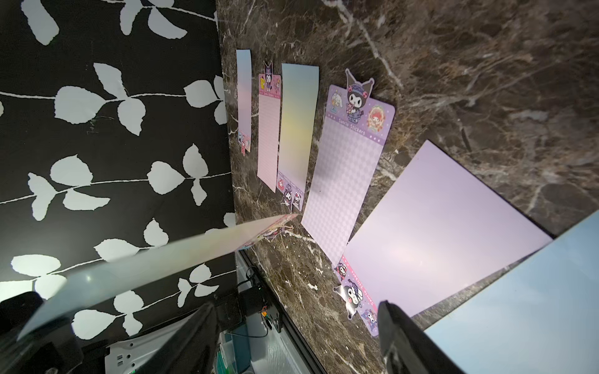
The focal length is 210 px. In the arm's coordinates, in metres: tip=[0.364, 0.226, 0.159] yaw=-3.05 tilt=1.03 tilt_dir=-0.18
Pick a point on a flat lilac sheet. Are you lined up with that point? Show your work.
Flat lilac sheet: at (421, 233)
Spot straight below the gripper: (450, 236)
Offset right in the image ≈ -0.023 m
Offset up in the image ≈ -0.005 m
Image right, in the arm's axes = (cos(yaw), sin(yaw)) = (cos(-3.05), sin(-3.05)) = (-0.996, -0.091)
Image up, in the arm's axes = (-sin(yaw), cos(yaw)) = (0.091, -0.996)
Move = offset right · image right + offset up · image up = -0.023 · (-0.996, -0.091) + (-0.005) · (0.091, -0.996) = (0.022, 0.007) m
New position = tip + move = (0.364, 0.226) + (0.022, 0.007) = (0.386, 0.233) m
Length of the move = √(0.022² + 0.007²) = 0.023 m
Lined up (within 0.02 m)? 0.023 ≥ 0.02, so no
